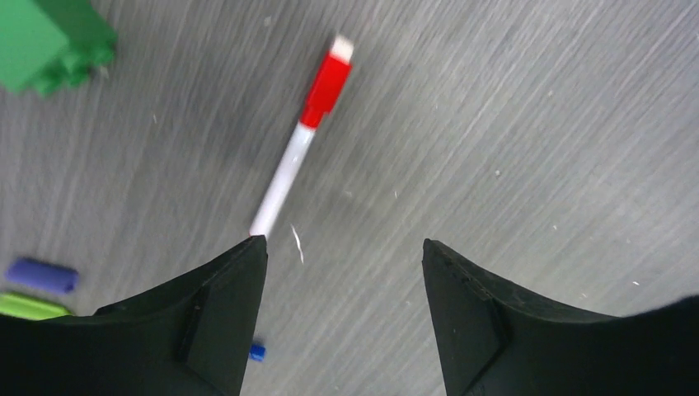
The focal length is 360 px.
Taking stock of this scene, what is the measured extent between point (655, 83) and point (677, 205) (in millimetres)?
78

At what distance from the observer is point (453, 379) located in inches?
4.09

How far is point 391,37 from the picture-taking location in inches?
6.06

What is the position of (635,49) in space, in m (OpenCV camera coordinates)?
(0.130, -0.069, 0.160)

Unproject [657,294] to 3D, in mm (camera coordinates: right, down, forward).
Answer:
(202, 62, 231)

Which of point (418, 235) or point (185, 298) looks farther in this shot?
point (418, 235)

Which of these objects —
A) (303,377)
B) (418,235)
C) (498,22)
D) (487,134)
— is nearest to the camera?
(498,22)

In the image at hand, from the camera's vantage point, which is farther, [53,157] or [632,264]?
[632,264]

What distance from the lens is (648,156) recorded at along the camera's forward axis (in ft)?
0.607

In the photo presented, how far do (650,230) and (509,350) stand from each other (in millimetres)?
203

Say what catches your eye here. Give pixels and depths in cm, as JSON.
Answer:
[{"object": "counter", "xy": [536, 124], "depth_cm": 17.5}, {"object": "white pen", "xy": [283, 177], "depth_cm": 17.3}]

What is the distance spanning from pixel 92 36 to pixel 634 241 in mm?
292

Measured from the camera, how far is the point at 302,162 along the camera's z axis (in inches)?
7.03

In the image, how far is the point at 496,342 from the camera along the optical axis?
74 millimetres

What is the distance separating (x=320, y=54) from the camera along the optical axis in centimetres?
15.6

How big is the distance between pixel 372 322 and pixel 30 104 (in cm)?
21.4

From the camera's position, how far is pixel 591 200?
7.72 inches

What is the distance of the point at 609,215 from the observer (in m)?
0.201
